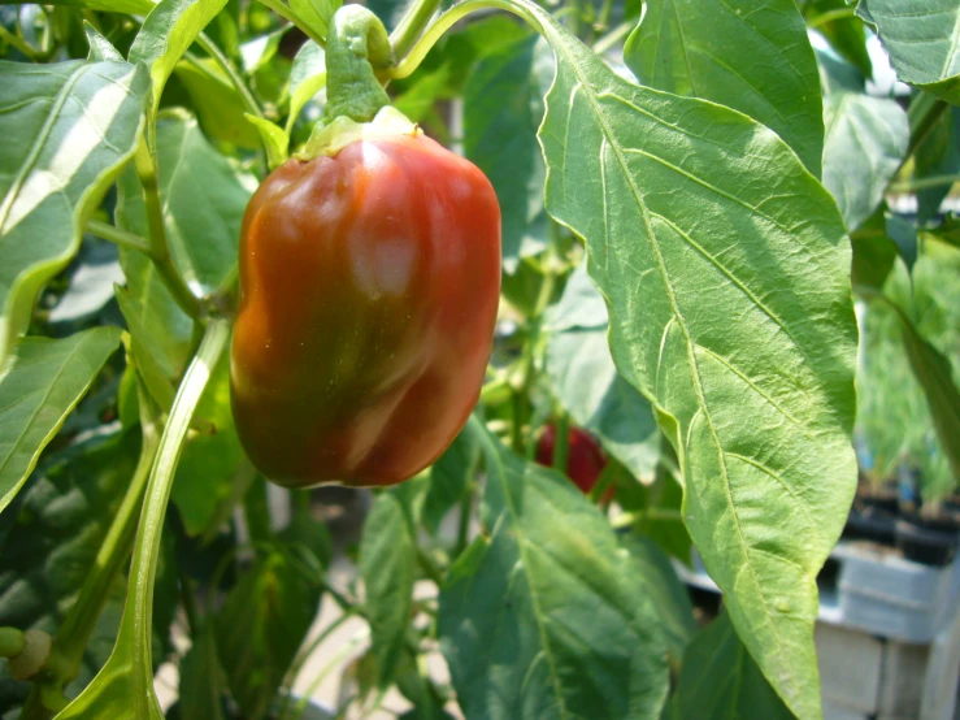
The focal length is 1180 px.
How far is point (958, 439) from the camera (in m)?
0.409
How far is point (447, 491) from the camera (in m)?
0.397
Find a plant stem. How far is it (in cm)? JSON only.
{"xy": [161, 491], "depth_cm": 24.6}
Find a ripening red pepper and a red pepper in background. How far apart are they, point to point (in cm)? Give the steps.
Ripening red pepper: pixel (363, 289), depth ≈ 25.1 cm
Red pepper in background: pixel (576, 456), depth ≈ 54.5 cm
Offset in the image plane ≈ 9.1 cm
Depth offset = 54.5 − 25.1 = 29.4 cm
Distance = √(offset in the image plane² + depth offset²) = √(9.1² + 29.4²) = 30.8 cm
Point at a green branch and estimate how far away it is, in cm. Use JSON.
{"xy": [160, 233], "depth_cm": 27.0}
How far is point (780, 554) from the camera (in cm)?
22.1
